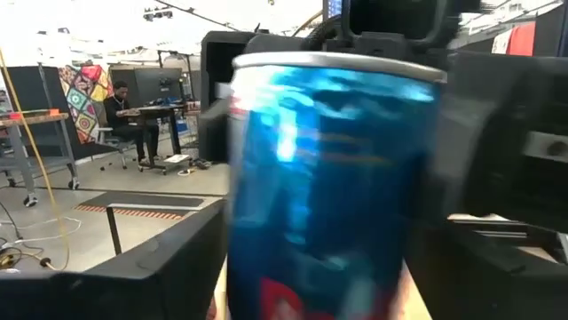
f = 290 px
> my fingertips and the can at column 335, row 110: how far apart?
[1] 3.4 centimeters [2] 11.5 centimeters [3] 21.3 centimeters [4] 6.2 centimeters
[4] 6.2 centimeters
